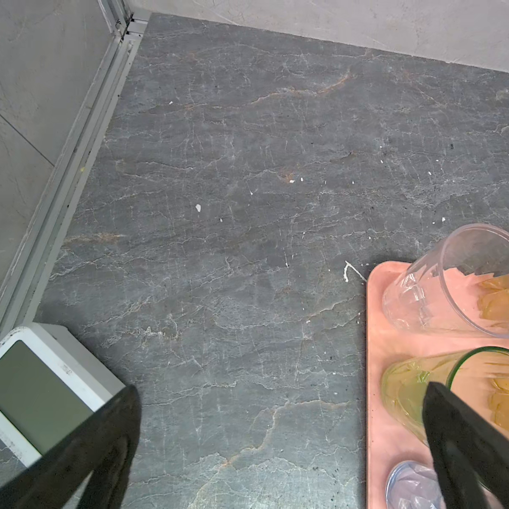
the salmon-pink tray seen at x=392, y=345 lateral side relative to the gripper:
right
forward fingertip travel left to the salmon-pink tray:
182 millimetres
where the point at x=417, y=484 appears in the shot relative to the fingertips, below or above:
below
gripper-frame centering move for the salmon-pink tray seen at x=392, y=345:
right: 129 millimetres and down: 160 millimetres
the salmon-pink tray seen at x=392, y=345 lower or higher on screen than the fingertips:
higher
